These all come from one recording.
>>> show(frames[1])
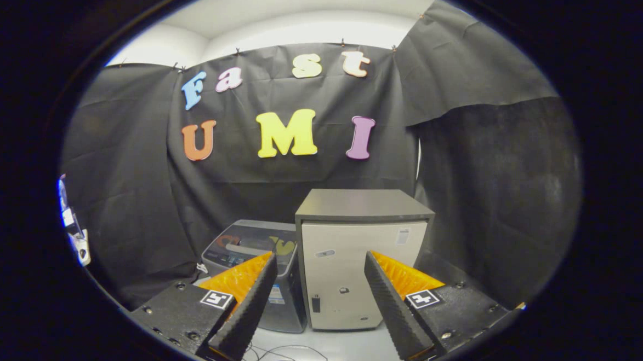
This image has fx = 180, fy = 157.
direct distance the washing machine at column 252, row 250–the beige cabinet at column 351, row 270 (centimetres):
39
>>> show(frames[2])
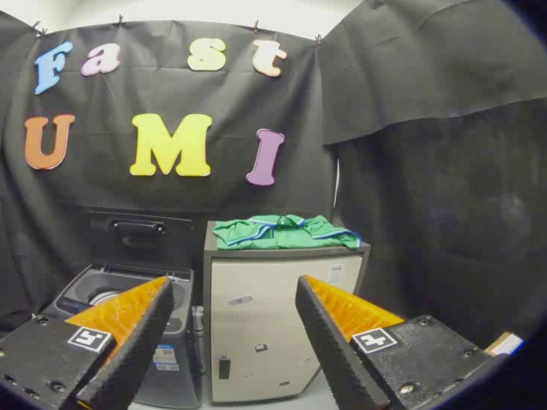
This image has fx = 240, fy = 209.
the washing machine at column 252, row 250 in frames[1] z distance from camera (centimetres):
60
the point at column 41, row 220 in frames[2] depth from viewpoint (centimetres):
78
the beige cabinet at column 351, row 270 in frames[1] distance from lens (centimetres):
45
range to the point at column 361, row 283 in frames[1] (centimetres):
46
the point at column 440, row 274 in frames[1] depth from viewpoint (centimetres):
64
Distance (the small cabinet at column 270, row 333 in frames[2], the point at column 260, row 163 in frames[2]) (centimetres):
81
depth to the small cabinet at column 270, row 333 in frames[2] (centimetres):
50
